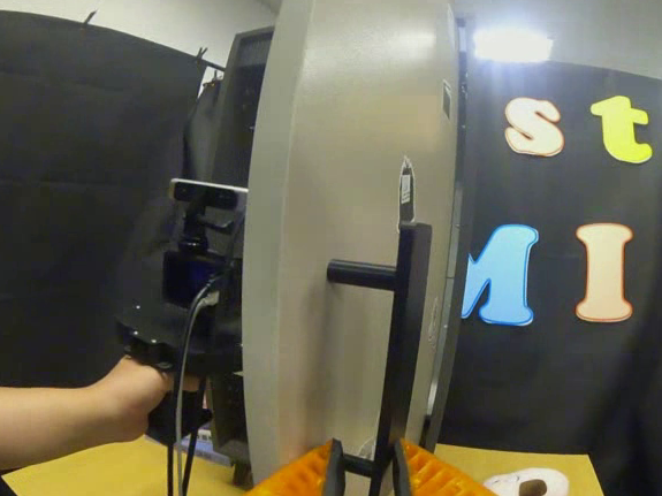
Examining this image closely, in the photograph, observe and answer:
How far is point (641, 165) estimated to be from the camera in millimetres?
774

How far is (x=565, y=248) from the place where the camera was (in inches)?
32.53

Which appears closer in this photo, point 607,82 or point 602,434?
point 602,434

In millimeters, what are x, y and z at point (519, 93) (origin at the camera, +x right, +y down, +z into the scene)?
(585, -579, 975)

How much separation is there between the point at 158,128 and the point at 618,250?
134.9 cm

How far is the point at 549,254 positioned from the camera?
2.749ft

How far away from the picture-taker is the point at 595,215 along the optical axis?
0.81 m

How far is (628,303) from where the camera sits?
0.73 metres

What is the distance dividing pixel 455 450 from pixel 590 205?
0.81 m

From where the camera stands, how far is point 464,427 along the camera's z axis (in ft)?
2.71

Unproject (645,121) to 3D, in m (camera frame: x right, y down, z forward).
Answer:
(0.975, -0.498, 0.786)

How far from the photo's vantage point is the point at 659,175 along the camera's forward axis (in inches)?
29.23

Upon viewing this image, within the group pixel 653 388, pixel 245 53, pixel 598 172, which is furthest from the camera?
pixel 598 172

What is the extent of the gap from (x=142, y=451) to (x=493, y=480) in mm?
660

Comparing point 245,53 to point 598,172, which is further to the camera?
point 598,172

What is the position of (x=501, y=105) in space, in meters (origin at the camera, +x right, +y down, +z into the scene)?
(0.514, -0.519, 0.982)

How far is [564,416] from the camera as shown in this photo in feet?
2.42

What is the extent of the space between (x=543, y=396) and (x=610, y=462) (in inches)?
14.73

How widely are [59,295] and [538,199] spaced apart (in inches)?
50.51

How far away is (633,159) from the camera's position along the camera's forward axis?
789 mm

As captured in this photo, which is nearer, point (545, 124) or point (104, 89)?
point (104, 89)

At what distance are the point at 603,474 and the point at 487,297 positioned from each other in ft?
2.47

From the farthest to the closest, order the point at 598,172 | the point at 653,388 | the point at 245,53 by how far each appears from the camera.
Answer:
the point at 598,172 > the point at 653,388 > the point at 245,53
